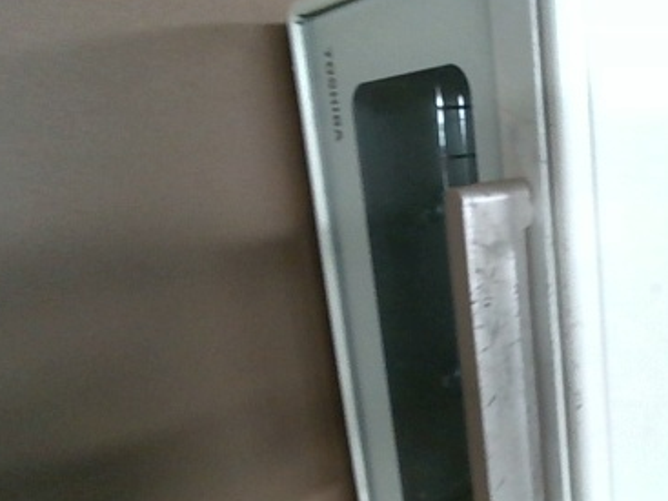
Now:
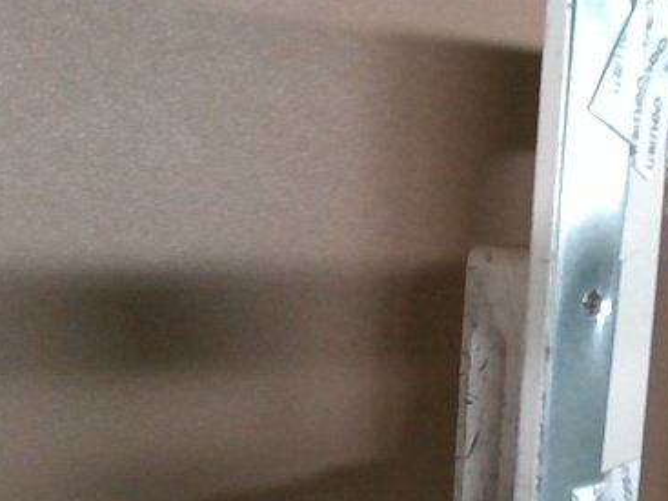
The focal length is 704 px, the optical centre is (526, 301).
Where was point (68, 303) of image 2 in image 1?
out of view
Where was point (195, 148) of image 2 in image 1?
out of view
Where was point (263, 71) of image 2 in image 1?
out of view
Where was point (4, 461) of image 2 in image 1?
out of view
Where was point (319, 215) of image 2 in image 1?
out of view
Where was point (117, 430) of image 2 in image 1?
out of view
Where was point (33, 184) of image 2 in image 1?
out of view
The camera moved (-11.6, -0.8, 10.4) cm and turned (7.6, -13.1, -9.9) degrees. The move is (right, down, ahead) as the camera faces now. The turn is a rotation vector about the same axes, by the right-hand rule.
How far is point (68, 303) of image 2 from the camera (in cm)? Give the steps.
Same point in image 1: out of view, so can't triangulate
Estimated depth: about 18.3 cm
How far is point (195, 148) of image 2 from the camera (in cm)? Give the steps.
Same point in image 1: out of view, so can't triangulate
Estimated depth: about 19.3 cm
